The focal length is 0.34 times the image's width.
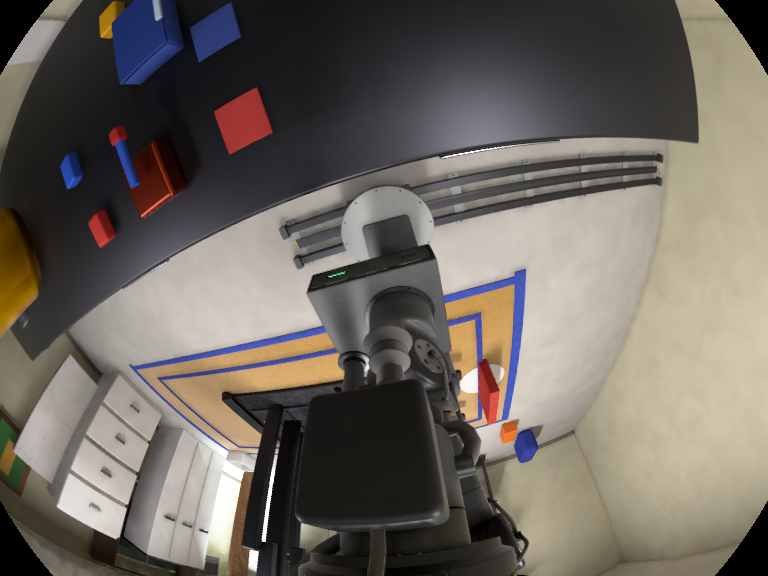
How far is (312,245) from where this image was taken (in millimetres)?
1482

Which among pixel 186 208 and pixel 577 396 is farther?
pixel 577 396

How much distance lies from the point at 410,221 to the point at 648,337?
294.3cm

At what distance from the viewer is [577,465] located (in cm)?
308.0

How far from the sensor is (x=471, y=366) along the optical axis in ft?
7.027

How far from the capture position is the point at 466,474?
0.069 m

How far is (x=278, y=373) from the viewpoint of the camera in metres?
2.084

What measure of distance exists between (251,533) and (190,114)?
7.839 ft

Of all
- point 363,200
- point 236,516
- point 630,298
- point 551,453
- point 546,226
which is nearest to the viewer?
point 363,200

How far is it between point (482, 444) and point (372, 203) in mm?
3745

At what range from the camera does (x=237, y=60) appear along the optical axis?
0.273 meters

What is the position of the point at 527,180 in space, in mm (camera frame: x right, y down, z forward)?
(828, -620, 1285)

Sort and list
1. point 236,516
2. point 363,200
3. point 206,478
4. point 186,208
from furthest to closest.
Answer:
point 206,478
point 236,516
point 363,200
point 186,208

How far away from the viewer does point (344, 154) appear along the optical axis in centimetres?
38.7

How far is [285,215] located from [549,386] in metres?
3.150

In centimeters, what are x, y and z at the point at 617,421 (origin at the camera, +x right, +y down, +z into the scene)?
(327.8, 187.4, 233.5)

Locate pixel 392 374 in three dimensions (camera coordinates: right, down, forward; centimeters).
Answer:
(0.4, 3.7, 10.9)

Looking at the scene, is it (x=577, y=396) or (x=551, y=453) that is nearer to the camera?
(x=577, y=396)

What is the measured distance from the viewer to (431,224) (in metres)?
1.188

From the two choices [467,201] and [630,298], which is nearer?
[467,201]

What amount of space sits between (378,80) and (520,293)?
5.764 ft

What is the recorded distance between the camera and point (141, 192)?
327mm

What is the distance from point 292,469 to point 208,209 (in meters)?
2.399
